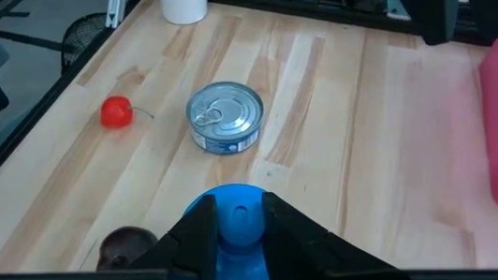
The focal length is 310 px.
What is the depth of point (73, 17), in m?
1.999
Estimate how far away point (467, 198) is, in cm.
30.5
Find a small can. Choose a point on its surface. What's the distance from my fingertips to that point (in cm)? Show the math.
Where the fingertips would meet: at (245, 210), depth ≈ 10.9 cm
Small can: at (224, 109), depth ≈ 34.2 cm
Forward = object depth - fingertip depth = 34.2 - 10.9 = 23.3 cm
Right of the fingertips ≈ -0.1 cm
Down from the fingertips ≈ -7.4 cm
Distance = sqrt(forward^2 + right^2 + down^2) = sqrt(23.3^2 + (-0.1)^2 + (-7.4)^2) = 24.4 cm
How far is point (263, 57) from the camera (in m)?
0.434
